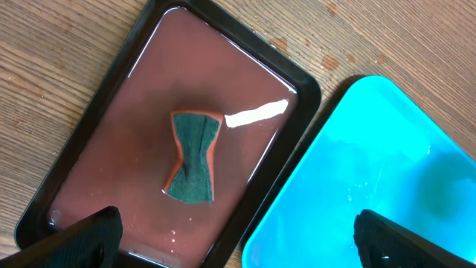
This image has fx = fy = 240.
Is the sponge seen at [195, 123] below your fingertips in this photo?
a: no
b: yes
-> a
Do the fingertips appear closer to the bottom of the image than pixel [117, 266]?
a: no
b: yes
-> a
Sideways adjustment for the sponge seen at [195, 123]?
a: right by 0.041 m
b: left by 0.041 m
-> b
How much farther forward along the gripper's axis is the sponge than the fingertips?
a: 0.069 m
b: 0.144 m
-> b
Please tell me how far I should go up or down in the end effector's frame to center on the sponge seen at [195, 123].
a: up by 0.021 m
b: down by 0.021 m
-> b
